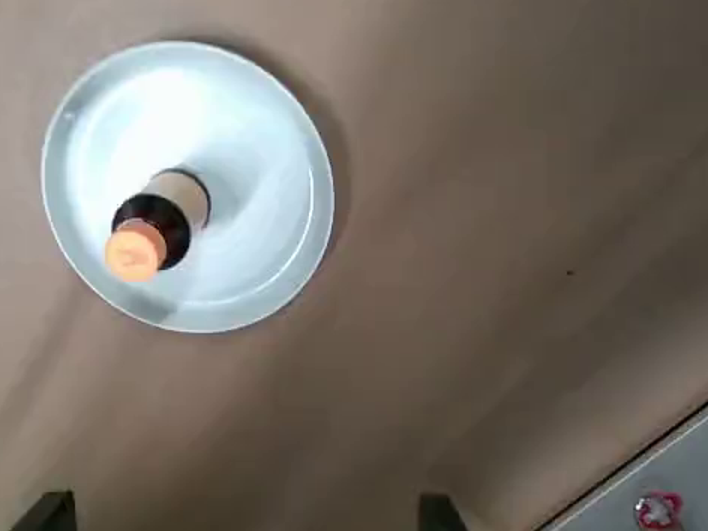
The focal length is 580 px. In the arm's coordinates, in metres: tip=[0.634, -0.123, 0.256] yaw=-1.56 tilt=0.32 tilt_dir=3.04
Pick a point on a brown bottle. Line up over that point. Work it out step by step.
Brown bottle: at (149, 230)
Going straight down, the gripper lands at: (288, 227)
Offset right in the picture ≈ -0.068 m
Offset up in the picture ≈ 0.026 m
Picture right, in the arm's axes = (cos(yaw), sin(yaw)) = (cos(-1.56), sin(-1.56)) = (0.011, -1.000)
Picture up, in the arm's axes = (-sin(yaw), cos(yaw)) = (1.000, 0.011)
Move = offset right × picture right + offset up × picture up = -0.068 × (0.011, -1.000) + 0.026 × (1.000, 0.011) = (0.025, 0.068) m
Target = tip + move = (0.634, -0.123) + (0.025, 0.068) = (0.659, -0.055) m
Length of the move = √(0.025² + 0.068²) = 0.072 m
Lined up to begin with (within 0.02 m)? 0.072 ≥ 0.02, so no
